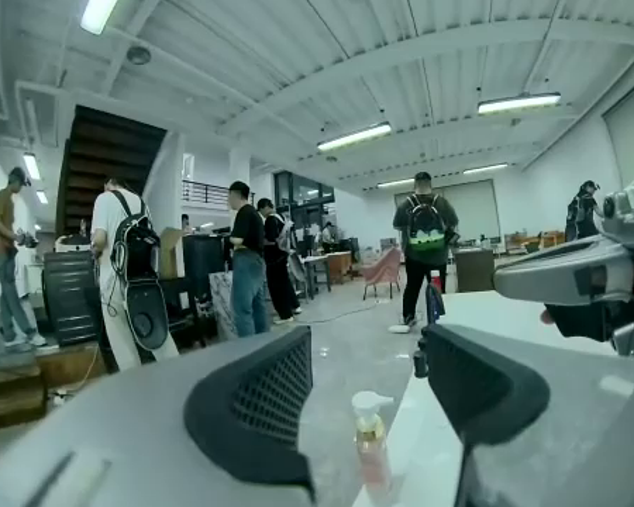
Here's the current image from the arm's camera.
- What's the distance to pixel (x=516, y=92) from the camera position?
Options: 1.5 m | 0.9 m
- 1.5 m
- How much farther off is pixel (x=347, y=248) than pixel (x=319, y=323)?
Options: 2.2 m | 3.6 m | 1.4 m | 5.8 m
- 2.2 m
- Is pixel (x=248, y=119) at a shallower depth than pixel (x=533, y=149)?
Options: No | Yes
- Yes
